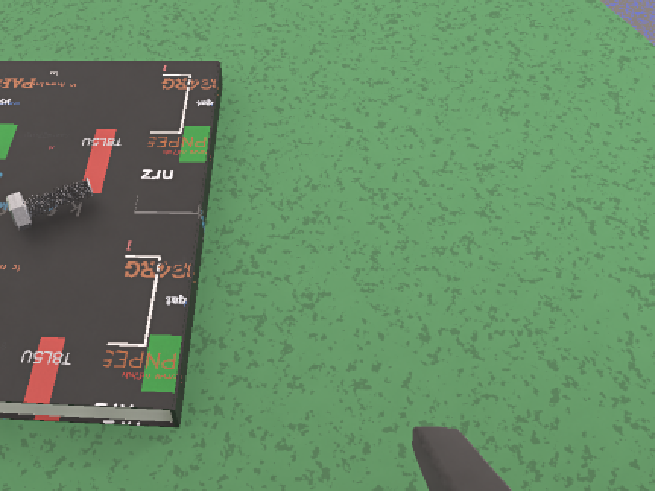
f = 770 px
Estimate how far the bolt sits to the left or right of the gripper tips. Use mm.

Looks like 80 millimeters to the left.

How much space is there between your fingertips and the book, in mm?

It's 214 millimeters.

Which way must you shift to be aligned with the spot at (312, 458): left or right?

Looks like right.

Where do I need to move, side to side and up and down, to be pointing at the spot at (166, 136), in mm?

Shift it 28 millimeters to the left and 24 millimeters up.

